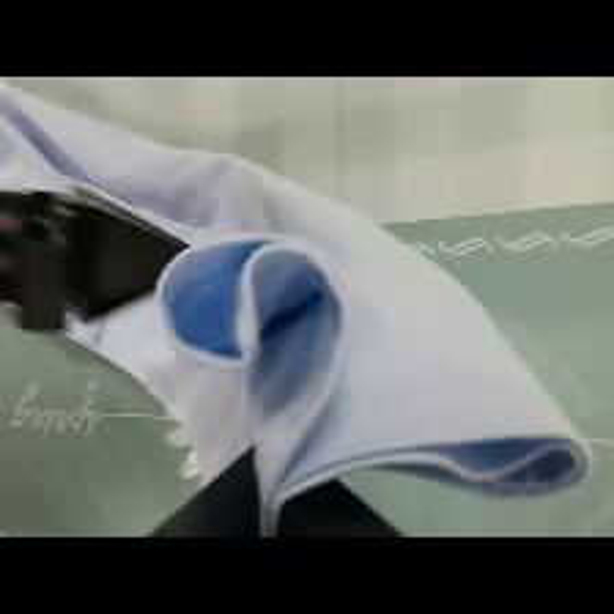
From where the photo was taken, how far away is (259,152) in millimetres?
448

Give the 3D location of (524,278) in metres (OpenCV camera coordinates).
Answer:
(0.153, -0.037, 0.372)

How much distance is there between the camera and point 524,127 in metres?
0.371

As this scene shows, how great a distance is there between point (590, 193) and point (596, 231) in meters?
0.022

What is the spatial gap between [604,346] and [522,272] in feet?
0.200

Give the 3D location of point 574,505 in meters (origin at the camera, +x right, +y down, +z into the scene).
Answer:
(0.174, 0.093, 0.358)

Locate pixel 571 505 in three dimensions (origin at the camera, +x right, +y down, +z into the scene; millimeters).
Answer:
(173, 94, 358)

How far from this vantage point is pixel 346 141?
42.0 cm

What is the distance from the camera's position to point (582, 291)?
359 mm

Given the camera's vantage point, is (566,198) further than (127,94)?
No

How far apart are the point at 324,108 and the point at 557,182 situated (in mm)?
158

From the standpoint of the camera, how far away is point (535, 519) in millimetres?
366

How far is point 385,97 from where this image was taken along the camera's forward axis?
408 mm

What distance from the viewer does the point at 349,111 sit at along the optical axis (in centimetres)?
41.9

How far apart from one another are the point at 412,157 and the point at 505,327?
4.82 inches

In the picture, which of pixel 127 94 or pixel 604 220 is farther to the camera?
pixel 127 94

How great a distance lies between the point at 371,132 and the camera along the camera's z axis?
412 millimetres

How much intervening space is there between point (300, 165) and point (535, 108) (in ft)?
0.493

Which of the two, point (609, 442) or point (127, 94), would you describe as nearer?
point (609, 442)

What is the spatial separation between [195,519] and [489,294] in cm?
29.5

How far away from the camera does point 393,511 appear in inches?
15.63
